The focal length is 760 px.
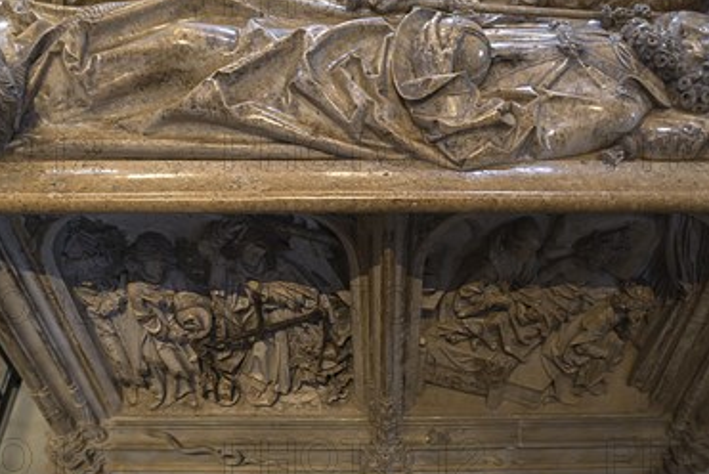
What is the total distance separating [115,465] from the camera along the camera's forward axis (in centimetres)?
268

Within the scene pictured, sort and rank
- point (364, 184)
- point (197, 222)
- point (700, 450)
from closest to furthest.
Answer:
point (364, 184), point (197, 222), point (700, 450)

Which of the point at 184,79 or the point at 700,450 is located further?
the point at 700,450

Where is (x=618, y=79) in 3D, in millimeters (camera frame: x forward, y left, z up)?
(1837, -661, 395)

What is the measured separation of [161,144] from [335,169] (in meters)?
0.41

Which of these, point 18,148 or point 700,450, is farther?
point 700,450

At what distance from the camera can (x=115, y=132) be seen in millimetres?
1805

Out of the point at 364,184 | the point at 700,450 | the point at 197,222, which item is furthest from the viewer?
the point at 700,450

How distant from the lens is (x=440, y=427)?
2539 millimetres

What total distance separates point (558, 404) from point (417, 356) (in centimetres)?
56

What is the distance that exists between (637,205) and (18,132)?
1.42 m

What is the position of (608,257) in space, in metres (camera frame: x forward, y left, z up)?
(2.07, -0.71, -0.06)

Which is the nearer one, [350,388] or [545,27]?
[545,27]

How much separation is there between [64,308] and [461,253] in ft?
3.66

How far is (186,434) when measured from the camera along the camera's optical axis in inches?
103

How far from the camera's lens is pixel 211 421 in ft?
8.44

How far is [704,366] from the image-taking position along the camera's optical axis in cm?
225

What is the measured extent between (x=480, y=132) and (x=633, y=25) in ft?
1.91

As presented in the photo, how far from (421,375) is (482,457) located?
17.1 inches

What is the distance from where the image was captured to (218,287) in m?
2.21

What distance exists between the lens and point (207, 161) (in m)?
1.78

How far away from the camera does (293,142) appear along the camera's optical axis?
1769mm

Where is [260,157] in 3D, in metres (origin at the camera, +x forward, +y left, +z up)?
(1.78, 0.22, 0.19)
